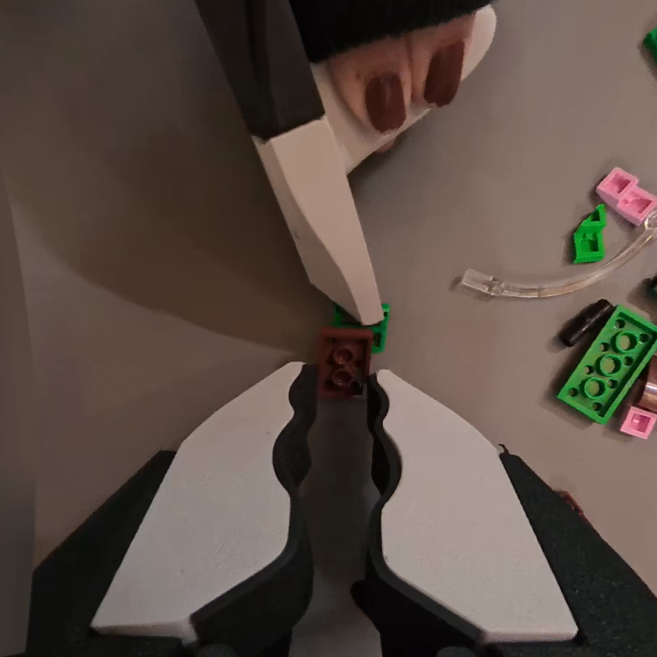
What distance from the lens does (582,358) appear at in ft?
0.44

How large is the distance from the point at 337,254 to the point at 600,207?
82 mm

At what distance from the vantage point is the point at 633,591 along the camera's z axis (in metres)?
0.06

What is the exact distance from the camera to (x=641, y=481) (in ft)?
0.43

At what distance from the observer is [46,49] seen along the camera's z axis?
0.583 ft

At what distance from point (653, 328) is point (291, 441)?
10.9 cm

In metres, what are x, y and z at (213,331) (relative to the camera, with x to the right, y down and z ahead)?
(-0.038, 0.003, 0.156)

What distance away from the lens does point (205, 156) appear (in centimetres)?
16.5

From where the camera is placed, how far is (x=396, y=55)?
10.4cm

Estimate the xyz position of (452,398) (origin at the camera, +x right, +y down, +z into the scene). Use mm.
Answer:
(40, 23, 143)

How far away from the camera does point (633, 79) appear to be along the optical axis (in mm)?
150

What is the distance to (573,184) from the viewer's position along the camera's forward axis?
14.8 centimetres

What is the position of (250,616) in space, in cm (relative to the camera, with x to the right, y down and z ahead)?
(-1.1, 4.2, 6.1)

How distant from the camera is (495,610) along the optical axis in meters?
0.06

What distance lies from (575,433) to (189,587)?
0.12 metres
